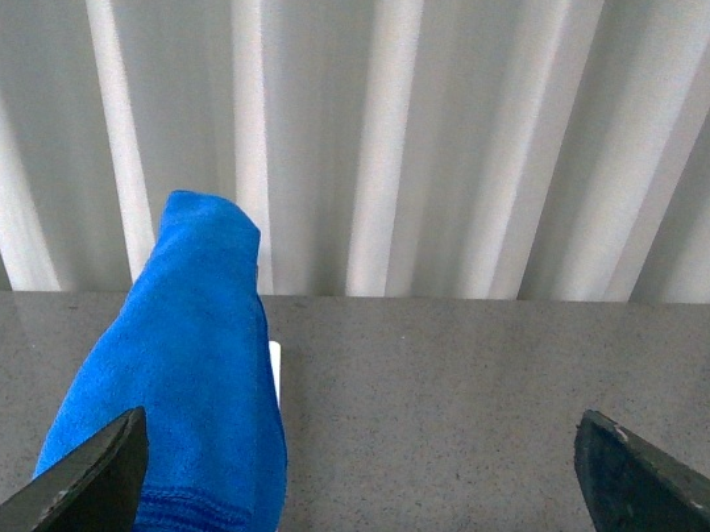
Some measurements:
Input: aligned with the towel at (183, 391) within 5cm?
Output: no
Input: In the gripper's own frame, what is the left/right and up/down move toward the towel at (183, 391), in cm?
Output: It's 7.3cm to the left and 9.9cm down.
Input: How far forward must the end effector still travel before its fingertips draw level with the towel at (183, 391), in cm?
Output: Still 14.0cm.
